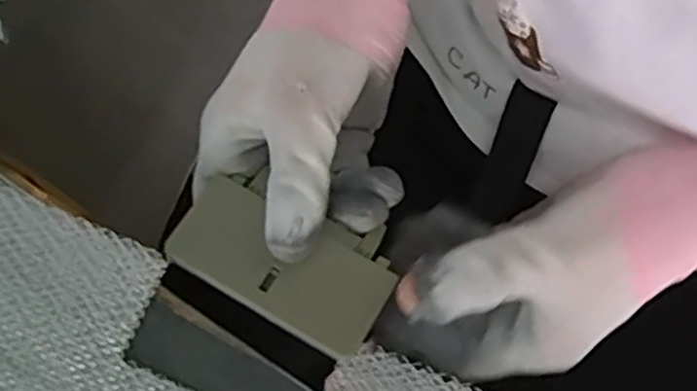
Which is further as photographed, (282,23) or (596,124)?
(596,124)

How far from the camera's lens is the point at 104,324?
266mm

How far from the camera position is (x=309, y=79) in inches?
10.63

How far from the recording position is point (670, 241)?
0.262 m

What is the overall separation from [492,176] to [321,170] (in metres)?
0.149

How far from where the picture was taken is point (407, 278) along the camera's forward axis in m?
0.259

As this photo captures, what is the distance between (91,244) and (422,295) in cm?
12.8

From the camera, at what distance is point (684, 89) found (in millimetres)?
238

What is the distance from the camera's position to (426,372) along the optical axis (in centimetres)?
27.0

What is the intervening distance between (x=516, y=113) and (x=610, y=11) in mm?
130

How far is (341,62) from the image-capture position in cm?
27.7

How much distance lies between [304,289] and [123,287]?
2.73 inches

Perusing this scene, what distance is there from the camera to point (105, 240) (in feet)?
0.888

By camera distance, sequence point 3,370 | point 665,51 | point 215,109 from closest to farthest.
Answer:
point 665,51
point 3,370
point 215,109

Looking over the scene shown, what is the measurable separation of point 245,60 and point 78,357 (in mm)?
135

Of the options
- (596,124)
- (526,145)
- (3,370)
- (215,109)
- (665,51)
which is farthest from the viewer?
(526,145)

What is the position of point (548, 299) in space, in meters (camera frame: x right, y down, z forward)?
(0.077, 0.040, 0.271)

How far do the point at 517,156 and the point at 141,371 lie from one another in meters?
0.226

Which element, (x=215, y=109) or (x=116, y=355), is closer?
(x=116, y=355)

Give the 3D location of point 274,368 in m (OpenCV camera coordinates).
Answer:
(-0.028, 0.066, 0.269)

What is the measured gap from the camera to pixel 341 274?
0.284 metres

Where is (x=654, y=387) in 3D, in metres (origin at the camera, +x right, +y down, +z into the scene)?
(0.191, 0.120, 0.440)

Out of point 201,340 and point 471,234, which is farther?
point 471,234
